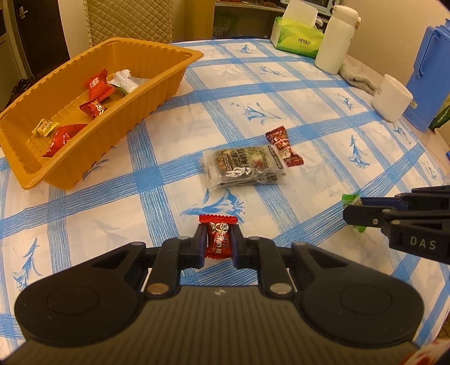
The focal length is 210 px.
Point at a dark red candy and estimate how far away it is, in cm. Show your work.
Location: (283, 146)
Edges: (273, 129), (294, 166)
Span in pixels = √((294 − 273)² + (166 − 129)²) = 43 px
Physical span ≈ 5.2 cm
Depth = focal length × physical span ÷ span in pixels = 210 × 5.2 ÷ 43 = 25.4 cm
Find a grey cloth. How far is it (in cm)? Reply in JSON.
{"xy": [358, 77], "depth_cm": 38.9}
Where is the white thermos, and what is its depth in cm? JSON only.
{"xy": [336, 39], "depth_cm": 35.1}
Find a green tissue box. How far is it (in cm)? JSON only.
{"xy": [298, 39], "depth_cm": 42.7}
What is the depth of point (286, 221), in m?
0.20
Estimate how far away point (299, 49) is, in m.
0.45
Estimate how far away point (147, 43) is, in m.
0.28
